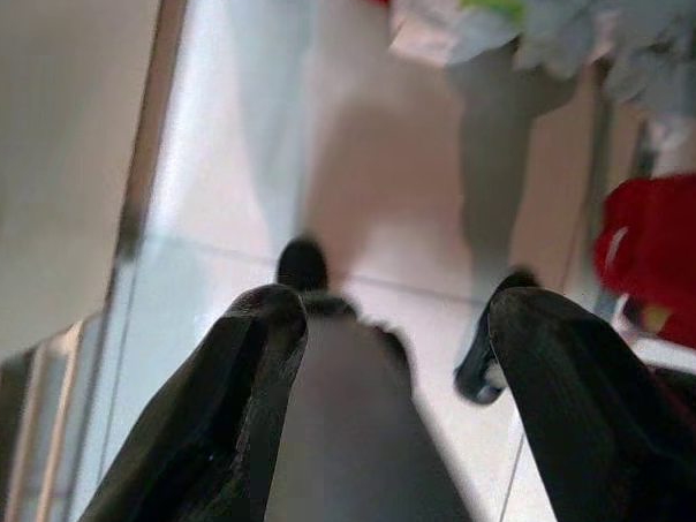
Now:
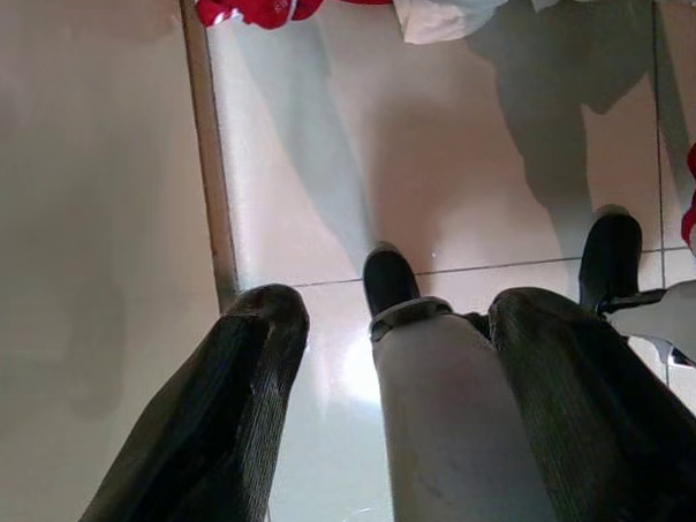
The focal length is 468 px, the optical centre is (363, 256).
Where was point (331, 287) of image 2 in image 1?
[242, 258]
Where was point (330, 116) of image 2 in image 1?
[295, 92]
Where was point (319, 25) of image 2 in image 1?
[313, 0]
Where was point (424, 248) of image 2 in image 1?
[346, 252]
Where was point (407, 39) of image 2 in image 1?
[393, 46]
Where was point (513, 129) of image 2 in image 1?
[462, 167]
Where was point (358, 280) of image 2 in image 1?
[273, 260]
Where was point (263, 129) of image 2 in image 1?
[222, 80]
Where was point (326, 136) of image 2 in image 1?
[285, 110]
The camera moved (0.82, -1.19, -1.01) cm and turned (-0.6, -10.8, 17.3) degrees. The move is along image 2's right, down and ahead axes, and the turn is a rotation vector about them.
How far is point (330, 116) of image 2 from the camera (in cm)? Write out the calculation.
Match in image 1: (295, 92)
Lens distortion: small
Without the rotation = (295, 92) rotated by (0.6, 10.8, -17.3) degrees = (337, 104)
Disparity in y = 104 - 116 = -12 px
Pixels from centre = 104 - 256 = -152 px
Depth = (focal length × move down - pixels from centre × move ahead) / disparity = (468 × (-1.19) - (-152) × (-1.01)) / (-12) = (-556.92 - 153.52) / (-12) = -710.44 / (-12) = 59.2 cm
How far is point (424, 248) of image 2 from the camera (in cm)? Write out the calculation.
Match in image 1: (346, 252)
Lens distortion: small
Without the rotation = (346, 252) rotated by (0.6, 10.8, -17.3) degrees = (432, 239)
Disparity in y = 239 - 248 = -9 px, too small to triangulate
Depth ≈ 61.5 cm
